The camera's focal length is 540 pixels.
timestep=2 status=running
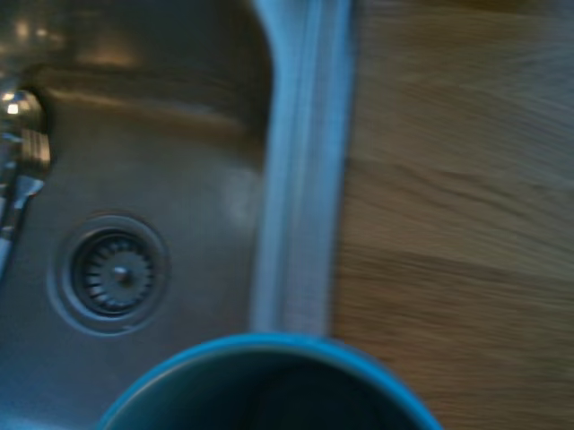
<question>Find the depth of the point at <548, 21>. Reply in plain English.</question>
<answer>The camera sees the point at <548, 21> at a depth of 36.6 centimetres.</answer>
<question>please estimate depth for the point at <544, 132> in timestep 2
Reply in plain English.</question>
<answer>The point at <544, 132> in timestep 2 appears at a camera distance of 35.0 centimetres.</answer>
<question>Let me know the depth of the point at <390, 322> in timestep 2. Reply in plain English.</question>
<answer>The point at <390, 322> in timestep 2 has a depth from the camera of 33.7 centimetres.</answer>
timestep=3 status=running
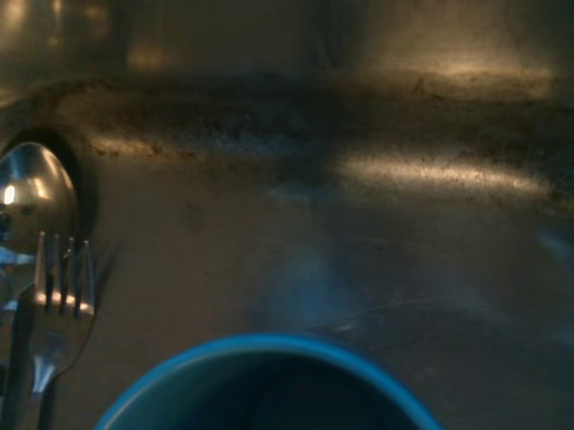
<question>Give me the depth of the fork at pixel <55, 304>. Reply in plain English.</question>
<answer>In this image, the depth of the fork at pixel <55, 304> is roughly 25.4 centimetres.</answer>
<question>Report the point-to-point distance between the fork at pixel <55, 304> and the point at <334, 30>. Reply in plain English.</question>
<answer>A straight line from the fork at pixel <55, 304> to the point at <334, 30> would be 18.1 centimetres long.</answer>
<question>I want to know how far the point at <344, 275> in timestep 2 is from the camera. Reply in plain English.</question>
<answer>Looking through the camera, the point at <344, 275> in timestep 2 is about 34.6 centimetres away.</answer>
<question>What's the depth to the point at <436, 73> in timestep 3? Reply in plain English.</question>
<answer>The point at <436, 73> in timestep 3 appears at a camera distance of 23.2 centimetres.</answer>
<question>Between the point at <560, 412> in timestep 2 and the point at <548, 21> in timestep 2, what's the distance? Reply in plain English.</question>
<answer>The estimated distance from the point at <548, 21> in timestep 2 to the point at <560, 412> in timestep 2 is 25.2 centimetres.</answer>
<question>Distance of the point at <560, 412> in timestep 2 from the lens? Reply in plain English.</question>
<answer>Looking through the camera, the point at <560, 412> in timestep 2 is about 31.6 centimetres away.</answer>
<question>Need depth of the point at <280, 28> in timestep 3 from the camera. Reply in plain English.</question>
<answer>The camera sees the point at <280, 28> in timestep 3 at a depth of 24.8 centimetres.</answer>
